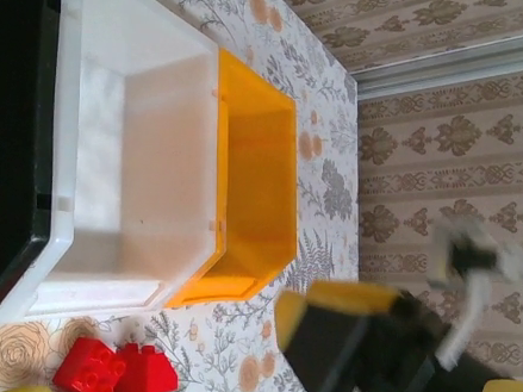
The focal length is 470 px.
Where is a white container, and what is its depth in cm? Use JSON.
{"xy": [137, 69], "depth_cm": 32.9}
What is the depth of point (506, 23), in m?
0.667
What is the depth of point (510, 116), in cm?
73.3
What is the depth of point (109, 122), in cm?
32.8
